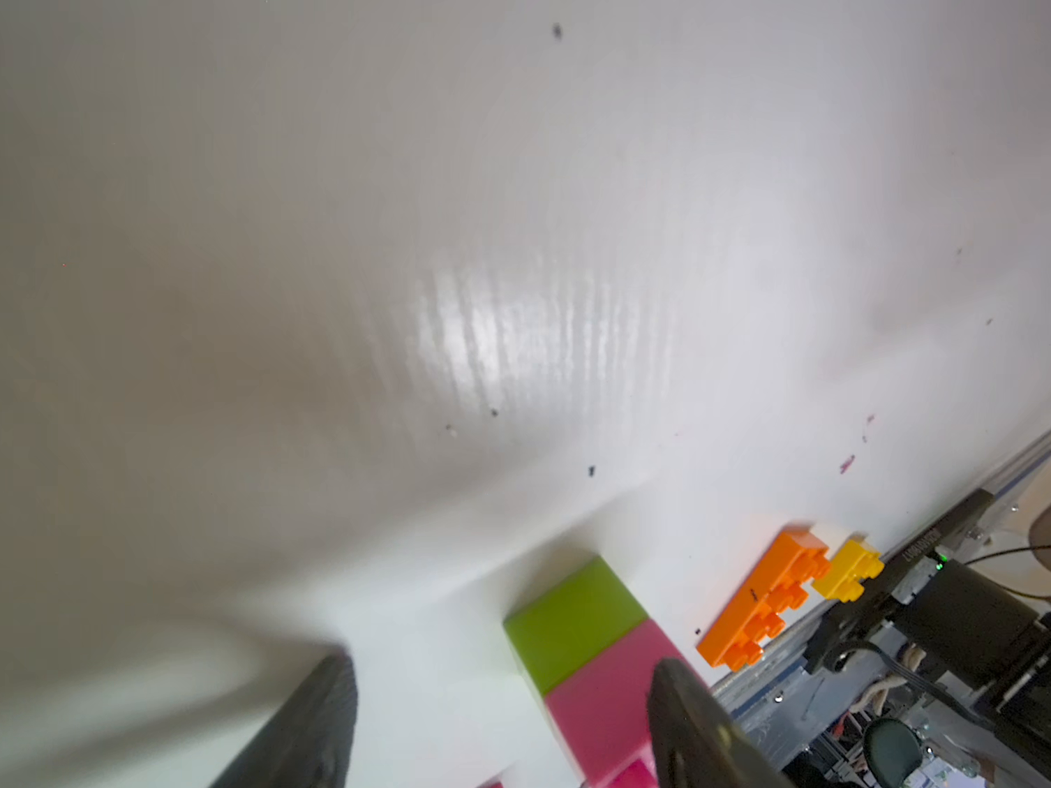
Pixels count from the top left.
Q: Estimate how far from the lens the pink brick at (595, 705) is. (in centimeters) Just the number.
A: 10.2
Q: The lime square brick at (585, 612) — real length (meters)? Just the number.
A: 0.030
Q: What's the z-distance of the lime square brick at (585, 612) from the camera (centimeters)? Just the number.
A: 11.5
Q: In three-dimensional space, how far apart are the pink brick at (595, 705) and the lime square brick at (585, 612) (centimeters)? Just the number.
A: 1.9
